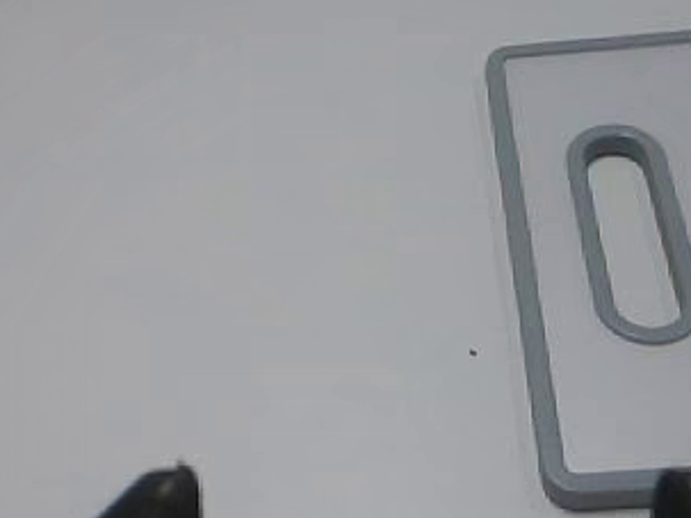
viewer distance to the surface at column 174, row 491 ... 0.11 m
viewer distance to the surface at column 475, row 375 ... 0.40 m
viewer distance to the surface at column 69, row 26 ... 0.57 m
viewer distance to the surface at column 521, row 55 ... 0.50 m
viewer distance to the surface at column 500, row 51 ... 0.51 m
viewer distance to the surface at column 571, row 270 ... 0.42 m
